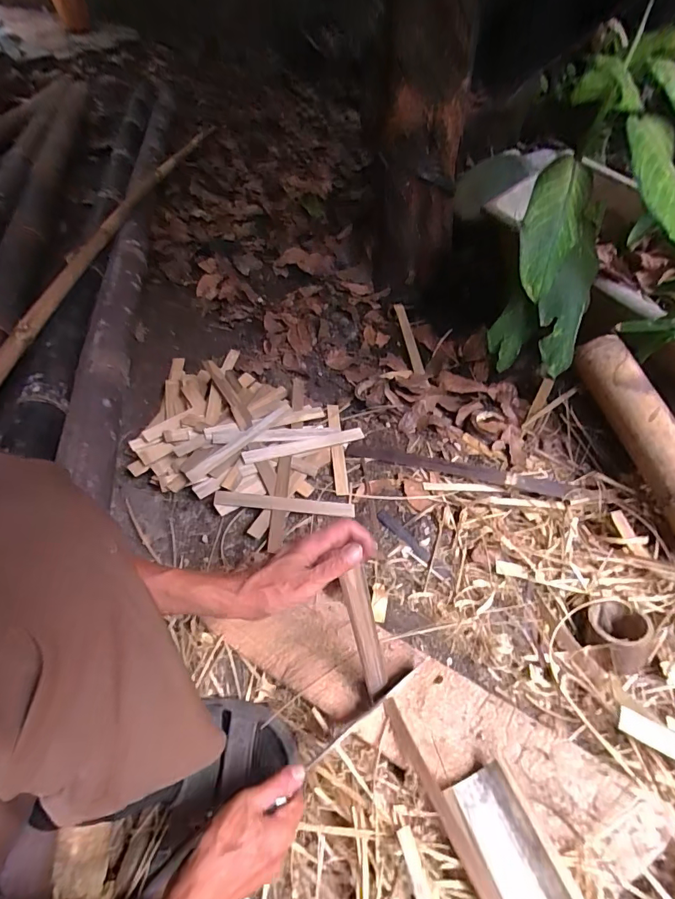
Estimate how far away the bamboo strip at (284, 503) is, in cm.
72.7
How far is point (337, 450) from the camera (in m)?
0.807
